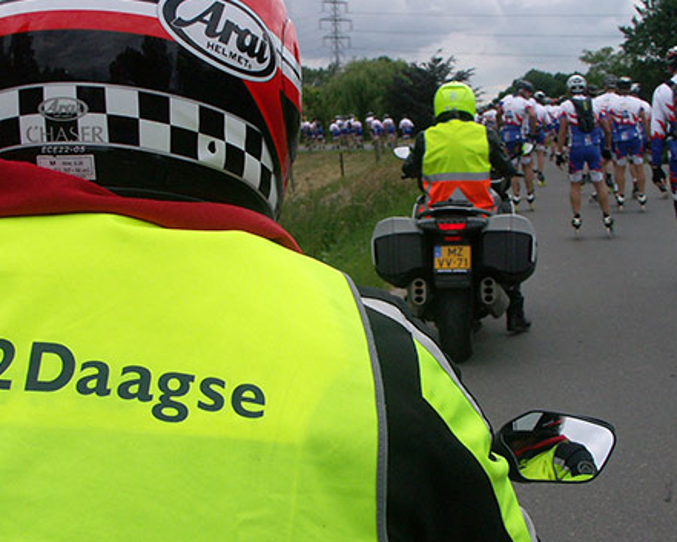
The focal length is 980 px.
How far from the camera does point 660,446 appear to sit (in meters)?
5.16

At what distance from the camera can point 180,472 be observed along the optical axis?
109 centimetres

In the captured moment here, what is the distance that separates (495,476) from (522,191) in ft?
62.5

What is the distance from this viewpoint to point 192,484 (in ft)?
3.57

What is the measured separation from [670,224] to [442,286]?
24.5 ft

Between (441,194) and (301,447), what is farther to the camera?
(441,194)

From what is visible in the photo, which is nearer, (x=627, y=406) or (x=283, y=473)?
(x=283, y=473)

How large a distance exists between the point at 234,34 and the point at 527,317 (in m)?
6.88

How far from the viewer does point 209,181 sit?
1695 millimetres

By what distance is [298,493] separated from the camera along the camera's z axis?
3.60 feet

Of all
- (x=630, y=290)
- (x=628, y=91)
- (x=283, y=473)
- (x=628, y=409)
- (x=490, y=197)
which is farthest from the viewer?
(x=628, y=91)

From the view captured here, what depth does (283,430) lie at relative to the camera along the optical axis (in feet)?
3.66

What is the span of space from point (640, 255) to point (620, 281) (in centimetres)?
154

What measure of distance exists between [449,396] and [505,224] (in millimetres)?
5450

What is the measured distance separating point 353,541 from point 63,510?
33 cm

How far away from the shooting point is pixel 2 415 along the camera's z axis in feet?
3.69

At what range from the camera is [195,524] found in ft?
3.52

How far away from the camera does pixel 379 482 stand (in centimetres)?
113

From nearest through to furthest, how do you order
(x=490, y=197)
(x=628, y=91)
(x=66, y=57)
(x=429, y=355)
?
(x=429, y=355), (x=66, y=57), (x=490, y=197), (x=628, y=91)

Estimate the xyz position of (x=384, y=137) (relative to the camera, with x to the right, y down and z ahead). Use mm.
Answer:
(2651, -7819, 58515)

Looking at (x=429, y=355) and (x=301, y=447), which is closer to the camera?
(x=301, y=447)

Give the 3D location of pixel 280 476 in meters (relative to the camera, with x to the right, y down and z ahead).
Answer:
(-0.07, 0.23, 1.10)

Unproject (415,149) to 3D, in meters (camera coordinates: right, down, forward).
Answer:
(0.55, -0.88, 7.30)
